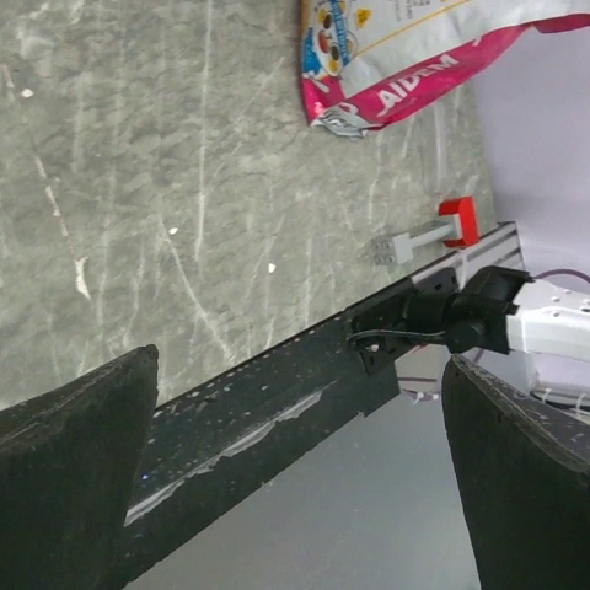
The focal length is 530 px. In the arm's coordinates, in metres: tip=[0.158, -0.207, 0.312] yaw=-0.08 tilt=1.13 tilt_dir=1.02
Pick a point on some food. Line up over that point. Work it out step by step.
Food: pixel (392, 52)
Where the gripper would land: (16, 335)
Error right in the picture ≈ 0.216 m
Error up in the picture ≈ 0.222 m
Picture right, in the arm's axes = (cos(yaw), sin(yaw)) = (cos(-0.08), sin(-0.08)) = (0.997, -0.080)
Picture up, in the arm's axes = (-sin(yaw), cos(yaw)) = (0.080, 0.997)
Move = error right × picture right + error up × picture up = 0.216 × (0.997, -0.080) + 0.222 × (0.080, 0.997) = (0.233, 0.204) m
New position = tip + move = (0.158, -0.207) + (0.233, 0.204) = (0.391, -0.003) m
Length of the move = √(0.233² + 0.204²) = 0.310 m
Lined up to begin with (within 0.02 m)? 0.310 ≥ 0.02, so no
